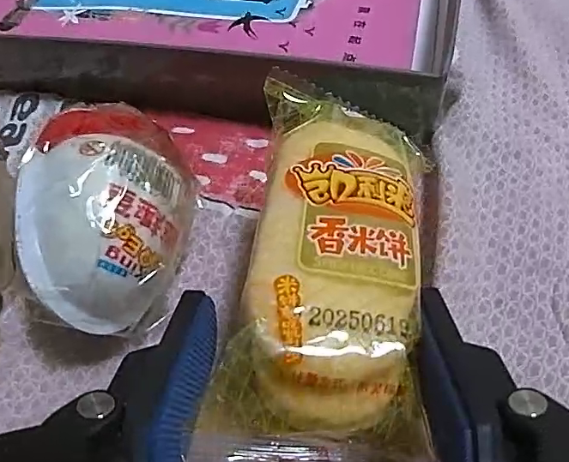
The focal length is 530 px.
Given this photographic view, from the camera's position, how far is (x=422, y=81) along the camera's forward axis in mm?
169

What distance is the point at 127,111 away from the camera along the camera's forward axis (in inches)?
5.70

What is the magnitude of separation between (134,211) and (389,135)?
0.233 feet

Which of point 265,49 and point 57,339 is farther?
point 265,49

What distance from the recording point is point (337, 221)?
0.117m

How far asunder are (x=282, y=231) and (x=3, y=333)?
103mm

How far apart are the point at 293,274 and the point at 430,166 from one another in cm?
9.1

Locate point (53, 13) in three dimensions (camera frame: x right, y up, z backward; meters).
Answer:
(-0.131, 0.118, -0.256)

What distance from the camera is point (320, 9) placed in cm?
23.6

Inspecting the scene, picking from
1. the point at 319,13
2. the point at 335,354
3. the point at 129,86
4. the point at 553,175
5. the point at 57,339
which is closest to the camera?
the point at 335,354

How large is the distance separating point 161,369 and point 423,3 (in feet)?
0.707

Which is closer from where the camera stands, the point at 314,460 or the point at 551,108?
the point at 314,460

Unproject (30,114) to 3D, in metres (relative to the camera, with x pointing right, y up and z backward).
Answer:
(-0.117, 0.050, -0.218)

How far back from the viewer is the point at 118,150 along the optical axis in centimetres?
13.0

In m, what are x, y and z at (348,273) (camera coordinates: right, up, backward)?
(0.013, -0.009, -0.108)

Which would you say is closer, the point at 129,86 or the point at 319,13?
the point at 129,86

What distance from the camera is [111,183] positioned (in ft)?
0.410

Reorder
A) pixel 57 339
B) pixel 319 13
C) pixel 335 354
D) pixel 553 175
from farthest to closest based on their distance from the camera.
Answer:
1. pixel 319 13
2. pixel 553 175
3. pixel 57 339
4. pixel 335 354

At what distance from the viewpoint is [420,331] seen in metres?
0.105

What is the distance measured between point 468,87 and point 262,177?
0.300 ft

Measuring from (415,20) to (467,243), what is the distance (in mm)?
123

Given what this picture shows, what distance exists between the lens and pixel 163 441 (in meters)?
0.077

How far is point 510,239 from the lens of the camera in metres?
0.157
